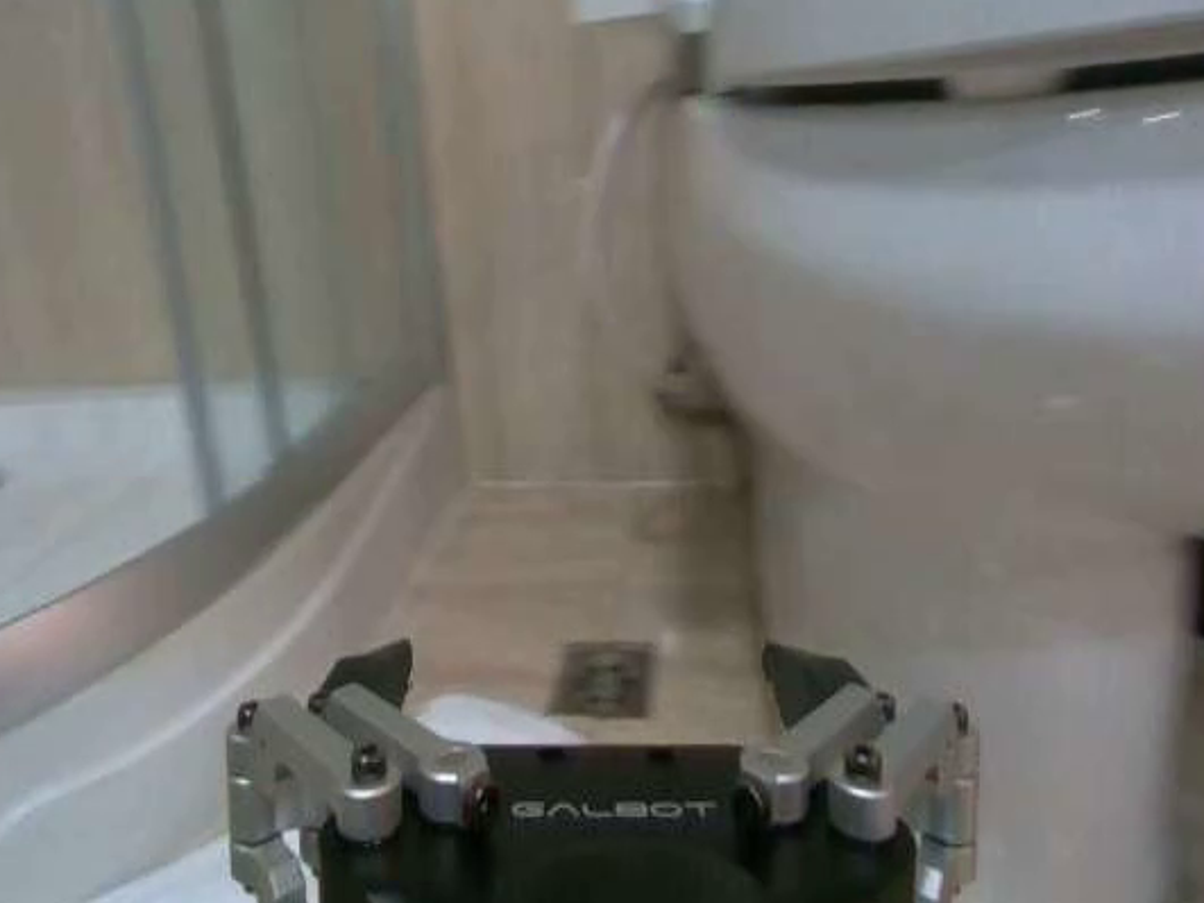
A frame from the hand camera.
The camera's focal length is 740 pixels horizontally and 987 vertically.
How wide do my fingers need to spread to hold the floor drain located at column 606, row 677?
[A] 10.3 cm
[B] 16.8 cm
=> [A] 10.3 cm
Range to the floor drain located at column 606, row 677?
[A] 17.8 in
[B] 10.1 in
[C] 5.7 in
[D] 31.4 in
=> [D] 31.4 in
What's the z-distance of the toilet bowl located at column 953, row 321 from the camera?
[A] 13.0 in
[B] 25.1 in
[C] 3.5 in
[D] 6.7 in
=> [A] 13.0 in
